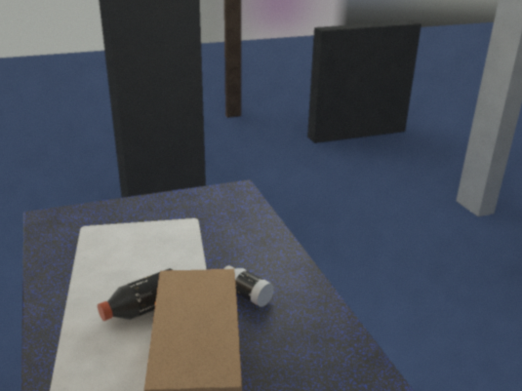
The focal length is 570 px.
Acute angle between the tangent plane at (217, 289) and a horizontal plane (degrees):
0 degrees
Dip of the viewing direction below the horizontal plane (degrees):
27 degrees
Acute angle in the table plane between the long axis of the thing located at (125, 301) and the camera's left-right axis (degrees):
37 degrees
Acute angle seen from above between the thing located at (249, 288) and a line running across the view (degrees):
41 degrees
